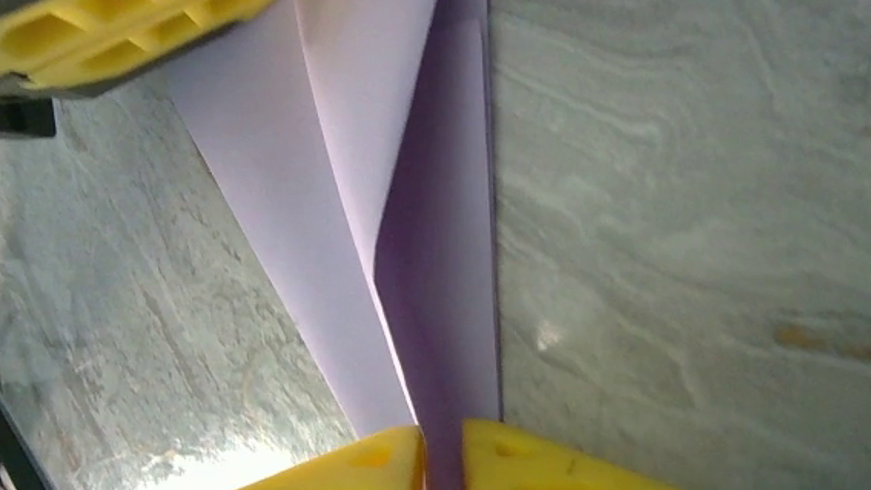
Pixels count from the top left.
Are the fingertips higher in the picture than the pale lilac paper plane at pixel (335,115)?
no
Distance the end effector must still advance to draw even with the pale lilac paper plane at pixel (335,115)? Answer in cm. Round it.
approximately 4 centimetres
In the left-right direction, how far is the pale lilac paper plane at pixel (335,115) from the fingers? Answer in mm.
20 millimetres left
